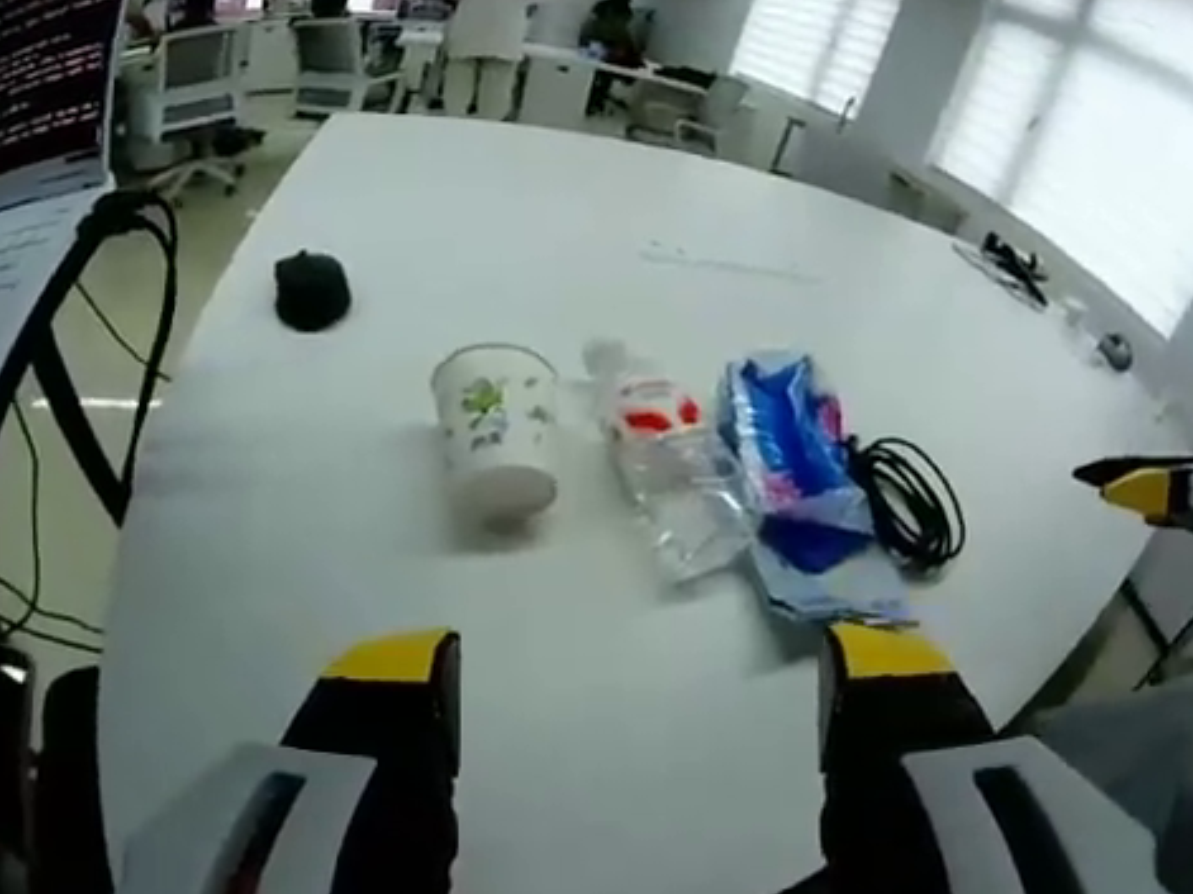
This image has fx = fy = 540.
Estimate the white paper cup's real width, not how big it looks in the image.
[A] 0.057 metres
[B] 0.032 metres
A
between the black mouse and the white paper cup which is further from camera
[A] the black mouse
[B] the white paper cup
A
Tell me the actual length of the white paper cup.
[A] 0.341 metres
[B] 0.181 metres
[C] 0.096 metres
C
